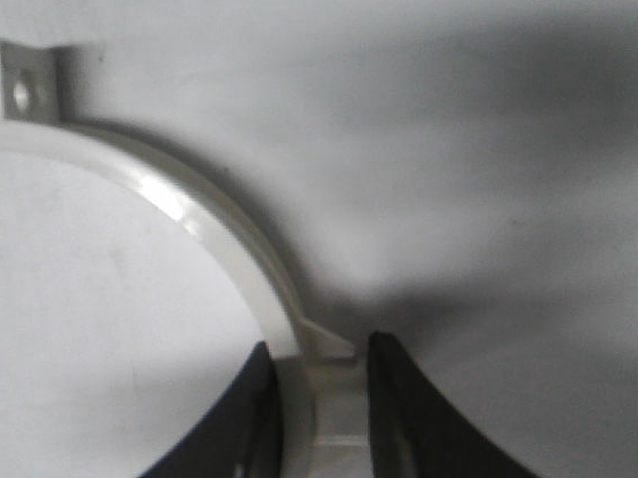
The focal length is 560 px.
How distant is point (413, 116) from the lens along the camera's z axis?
0.407 feet

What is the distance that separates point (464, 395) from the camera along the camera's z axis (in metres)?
0.13

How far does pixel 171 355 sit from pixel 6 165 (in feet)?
0.19

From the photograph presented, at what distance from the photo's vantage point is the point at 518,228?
127 millimetres

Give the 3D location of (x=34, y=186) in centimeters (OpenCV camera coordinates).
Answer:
(-6.6, -1.2, 13.0)

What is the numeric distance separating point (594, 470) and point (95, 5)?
0.16 metres

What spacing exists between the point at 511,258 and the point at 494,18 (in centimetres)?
5.3

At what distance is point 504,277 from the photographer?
129 millimetres

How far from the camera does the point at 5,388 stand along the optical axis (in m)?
0.14

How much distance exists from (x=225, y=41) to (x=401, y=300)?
7.1 centimetres

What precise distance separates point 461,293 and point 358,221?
2.9 cm

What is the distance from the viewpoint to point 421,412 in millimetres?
83

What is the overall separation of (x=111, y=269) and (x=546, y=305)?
0.10m

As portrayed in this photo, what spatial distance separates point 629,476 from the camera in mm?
136

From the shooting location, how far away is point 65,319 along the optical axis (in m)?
0.14

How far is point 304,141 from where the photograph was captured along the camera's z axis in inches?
4.95

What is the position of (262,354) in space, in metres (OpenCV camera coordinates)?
(-0.011, 0.022, 0.105)

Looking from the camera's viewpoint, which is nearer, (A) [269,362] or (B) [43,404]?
(A) [269,362]

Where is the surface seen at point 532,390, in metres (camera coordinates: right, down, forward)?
(0.051, 0.036, 0.133)

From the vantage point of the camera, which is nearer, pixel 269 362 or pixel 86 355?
pixel 269 362
